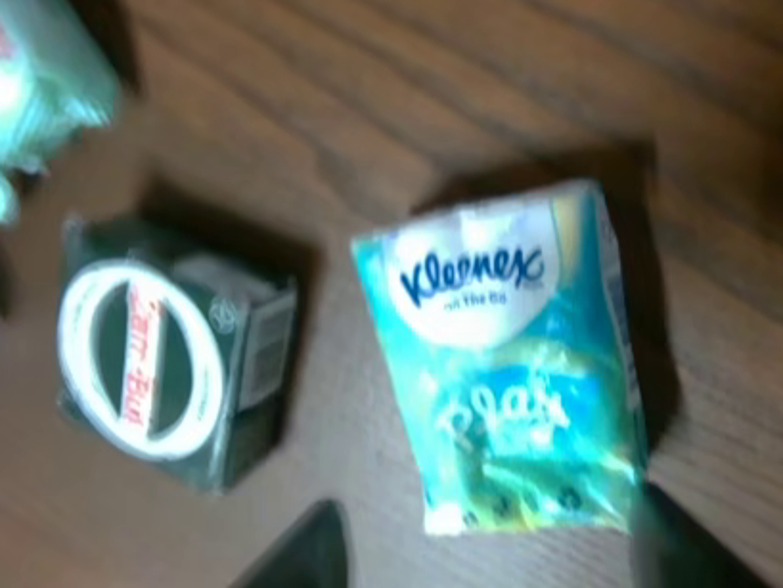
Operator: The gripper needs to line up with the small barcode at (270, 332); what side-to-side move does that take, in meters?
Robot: 0.055 m left
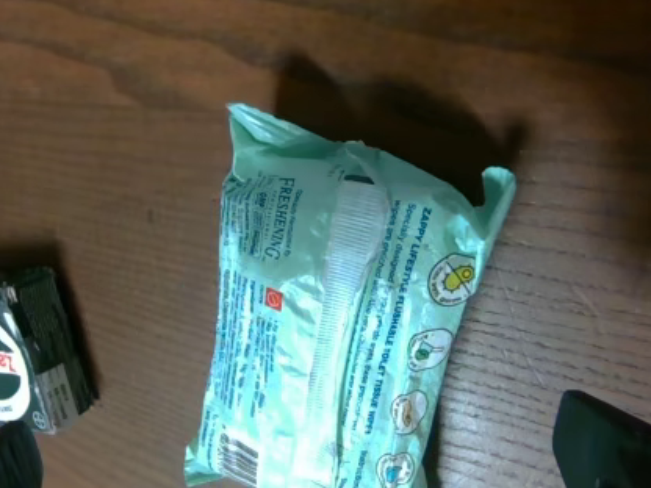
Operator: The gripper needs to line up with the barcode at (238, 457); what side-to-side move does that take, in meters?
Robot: 0.012 m left
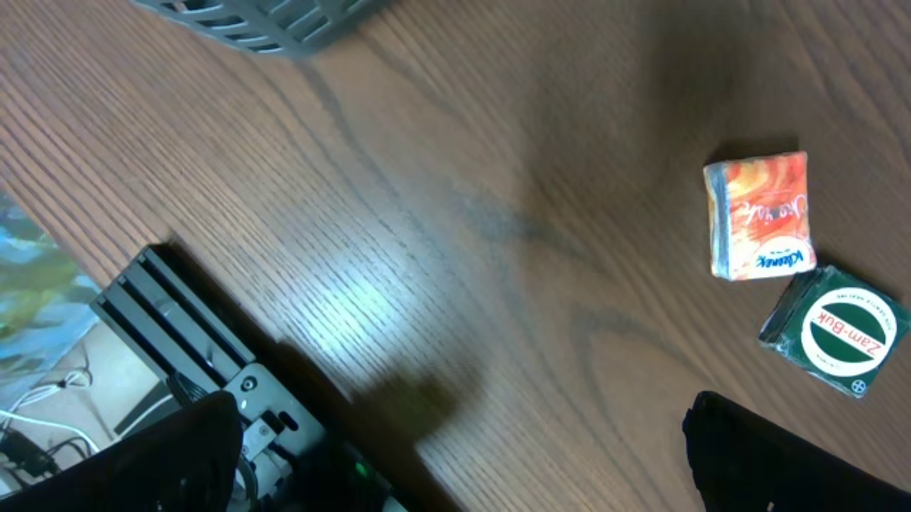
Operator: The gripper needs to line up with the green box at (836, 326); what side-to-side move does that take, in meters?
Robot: 0.233 m right
